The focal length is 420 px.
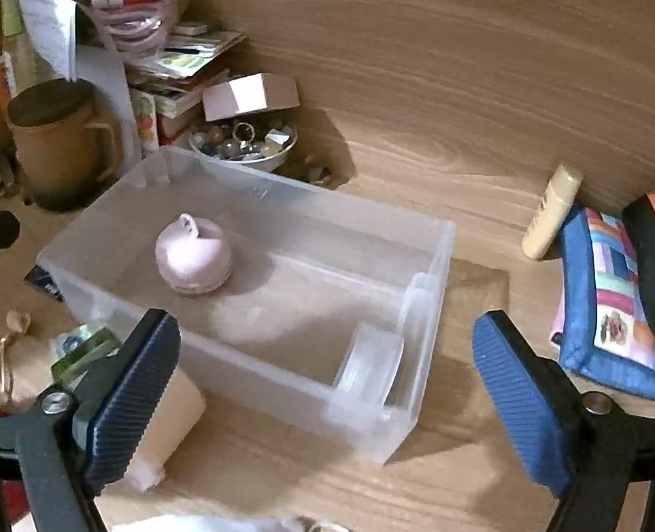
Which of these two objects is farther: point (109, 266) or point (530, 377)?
point (109, 266)

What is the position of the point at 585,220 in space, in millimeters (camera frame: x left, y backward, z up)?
(-242, -340, 35)

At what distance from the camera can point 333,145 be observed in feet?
1.447

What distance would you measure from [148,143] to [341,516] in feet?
1.190

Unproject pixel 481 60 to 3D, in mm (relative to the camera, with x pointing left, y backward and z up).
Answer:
(-140, -327, 181)

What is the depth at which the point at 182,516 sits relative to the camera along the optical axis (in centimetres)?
19.6

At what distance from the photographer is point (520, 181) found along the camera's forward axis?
39.2 centimetres

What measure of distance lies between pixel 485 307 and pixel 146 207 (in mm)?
309

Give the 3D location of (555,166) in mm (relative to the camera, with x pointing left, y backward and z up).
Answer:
(-227, -366, 92)

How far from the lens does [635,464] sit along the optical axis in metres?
0.060

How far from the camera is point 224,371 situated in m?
0.229

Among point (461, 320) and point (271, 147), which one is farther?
point (271, 147)

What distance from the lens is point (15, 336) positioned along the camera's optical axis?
0.270 metres

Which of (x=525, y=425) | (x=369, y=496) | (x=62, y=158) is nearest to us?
(x=525, y=425)

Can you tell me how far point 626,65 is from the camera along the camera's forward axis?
0.893 feet

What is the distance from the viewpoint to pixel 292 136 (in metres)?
0.403

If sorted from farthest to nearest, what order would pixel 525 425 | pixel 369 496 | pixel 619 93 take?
pixel 619 93, pixel 369 496, pixel 525 425

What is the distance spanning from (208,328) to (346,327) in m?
0.105

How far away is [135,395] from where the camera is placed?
0.083 metres

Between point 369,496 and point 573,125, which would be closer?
point 369,496

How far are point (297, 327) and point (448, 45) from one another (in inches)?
10.89

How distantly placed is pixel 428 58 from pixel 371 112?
8.3 cm

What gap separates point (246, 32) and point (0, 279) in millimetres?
350
